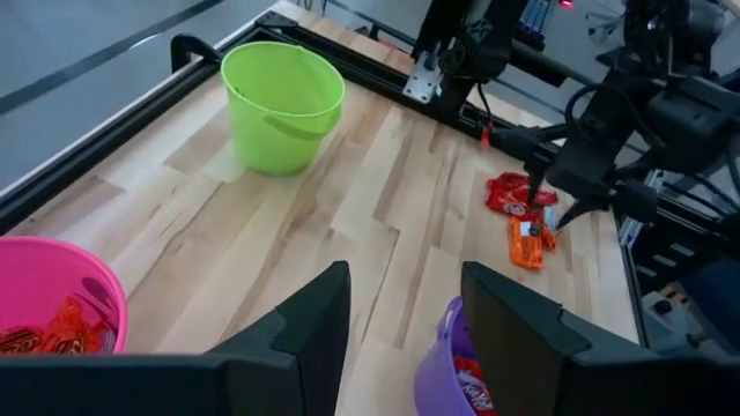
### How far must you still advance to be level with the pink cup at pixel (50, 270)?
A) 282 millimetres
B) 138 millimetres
B

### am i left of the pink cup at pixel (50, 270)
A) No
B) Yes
A

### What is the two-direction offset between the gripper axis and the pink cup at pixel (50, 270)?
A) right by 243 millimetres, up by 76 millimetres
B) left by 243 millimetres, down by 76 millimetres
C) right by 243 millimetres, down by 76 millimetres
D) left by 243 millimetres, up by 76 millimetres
B

